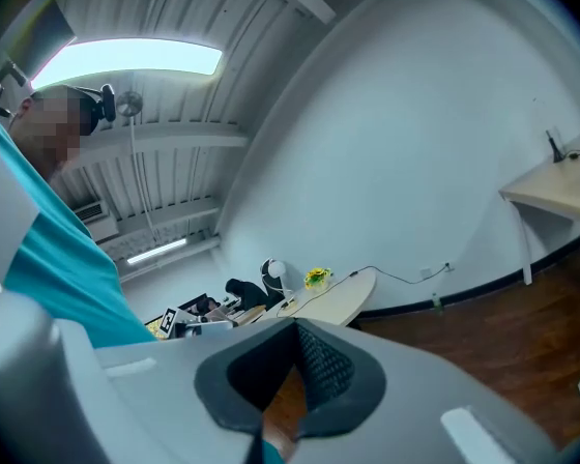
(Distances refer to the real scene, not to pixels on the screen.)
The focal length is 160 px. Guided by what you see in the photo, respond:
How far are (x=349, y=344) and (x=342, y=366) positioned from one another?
0.01 m

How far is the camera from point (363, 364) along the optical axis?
0.05 metres

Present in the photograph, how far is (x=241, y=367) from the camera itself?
0.06 m

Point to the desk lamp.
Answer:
(272, 273)

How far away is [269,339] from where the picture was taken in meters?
0.08

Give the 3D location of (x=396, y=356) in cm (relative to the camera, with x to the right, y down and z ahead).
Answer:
(4.9, 5.9, 5.2)

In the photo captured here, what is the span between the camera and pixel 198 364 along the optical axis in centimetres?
4.9

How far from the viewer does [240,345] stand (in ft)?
0.22

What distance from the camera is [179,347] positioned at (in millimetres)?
57

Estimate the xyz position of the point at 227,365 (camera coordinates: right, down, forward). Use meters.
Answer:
(-0.027, 0.056, 0.052)

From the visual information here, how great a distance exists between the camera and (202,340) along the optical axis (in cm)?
6.8

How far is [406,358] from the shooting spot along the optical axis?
0.161 feet

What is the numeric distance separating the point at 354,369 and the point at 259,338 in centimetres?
5.1
